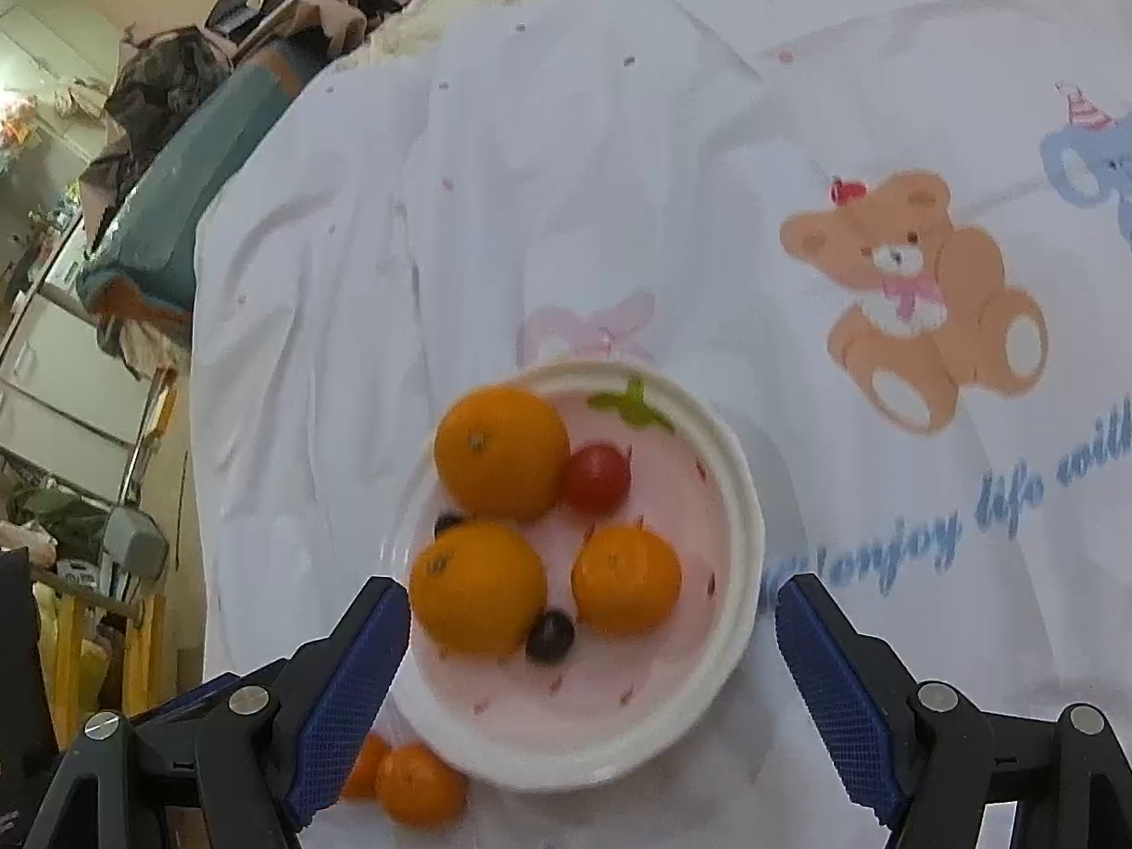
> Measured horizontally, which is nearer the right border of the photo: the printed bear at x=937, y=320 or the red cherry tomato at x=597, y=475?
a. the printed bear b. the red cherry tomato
a
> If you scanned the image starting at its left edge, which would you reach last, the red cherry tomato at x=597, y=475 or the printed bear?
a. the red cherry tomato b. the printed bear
b
